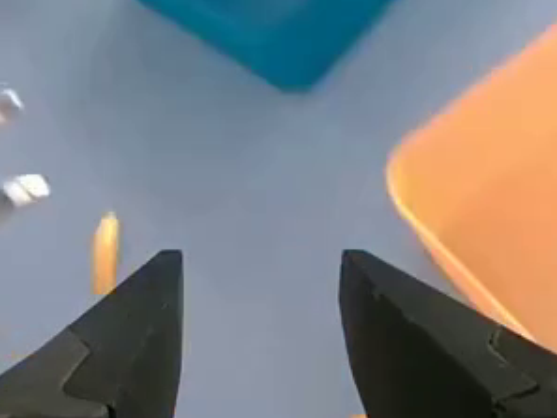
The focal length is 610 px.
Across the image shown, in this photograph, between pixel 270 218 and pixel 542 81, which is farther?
pixel 270 218

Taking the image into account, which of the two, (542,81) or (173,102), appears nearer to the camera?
(542,81)

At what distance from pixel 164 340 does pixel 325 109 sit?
0.266 m

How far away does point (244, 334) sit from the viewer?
0.972 feet

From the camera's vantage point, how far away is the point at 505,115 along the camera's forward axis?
254 mm

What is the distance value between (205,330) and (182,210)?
68mm

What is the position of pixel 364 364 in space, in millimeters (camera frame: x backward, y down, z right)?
(-98, 24, 13)

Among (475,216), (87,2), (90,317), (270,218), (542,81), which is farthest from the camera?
(87,2)

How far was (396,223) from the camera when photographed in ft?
0.977

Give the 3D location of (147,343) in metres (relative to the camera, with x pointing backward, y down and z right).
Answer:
(-0.071, 0.016, -0.015)

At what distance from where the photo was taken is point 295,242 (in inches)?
12.14

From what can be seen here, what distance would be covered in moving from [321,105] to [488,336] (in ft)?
0.877

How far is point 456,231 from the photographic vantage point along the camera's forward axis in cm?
28.6

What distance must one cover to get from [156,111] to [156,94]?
0.50 inches

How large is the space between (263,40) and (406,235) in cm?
11.3

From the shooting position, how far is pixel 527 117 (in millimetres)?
265

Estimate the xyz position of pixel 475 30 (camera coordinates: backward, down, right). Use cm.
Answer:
(-32.5, -9.3, 10.2)

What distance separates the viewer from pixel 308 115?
13.17 inches

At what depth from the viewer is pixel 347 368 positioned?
0.278m

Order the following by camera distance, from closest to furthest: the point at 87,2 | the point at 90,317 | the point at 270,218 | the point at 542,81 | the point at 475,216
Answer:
the point at 90,317 < the point at 542,81 < the point at 475,216 < the point at 270,218 < the point at 87,2

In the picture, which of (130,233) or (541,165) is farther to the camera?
(130,233)

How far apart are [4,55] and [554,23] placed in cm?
35.7

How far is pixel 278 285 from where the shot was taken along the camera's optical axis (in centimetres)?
30.2
